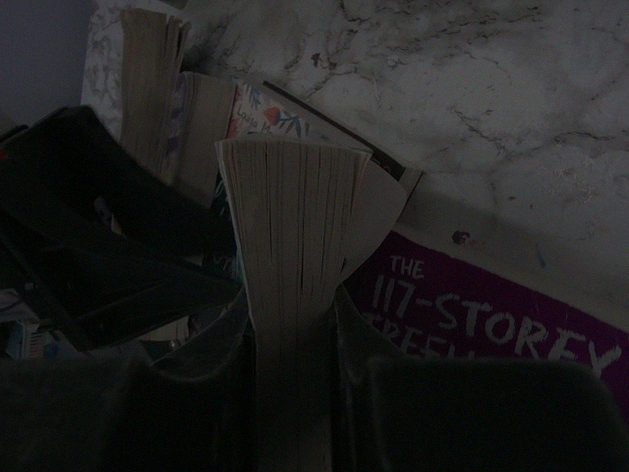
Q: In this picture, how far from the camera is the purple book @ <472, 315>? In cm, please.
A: 15.9 centimetres
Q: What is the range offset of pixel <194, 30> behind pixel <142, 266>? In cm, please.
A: 17.5 centimetres
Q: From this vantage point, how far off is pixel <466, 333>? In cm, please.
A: 16.1 centimetres
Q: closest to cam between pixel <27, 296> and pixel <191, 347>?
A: pixel <191, 347>
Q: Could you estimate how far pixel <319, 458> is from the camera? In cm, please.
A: 11.6 centimetres
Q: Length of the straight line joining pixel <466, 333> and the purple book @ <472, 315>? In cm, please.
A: 0.9 centimetres
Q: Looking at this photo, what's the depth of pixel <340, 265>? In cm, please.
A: 11.9 centimetres
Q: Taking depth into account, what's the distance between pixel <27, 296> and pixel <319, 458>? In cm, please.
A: 15.7 centimetres
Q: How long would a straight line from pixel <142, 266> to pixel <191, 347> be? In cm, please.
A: 11.8 centimetres
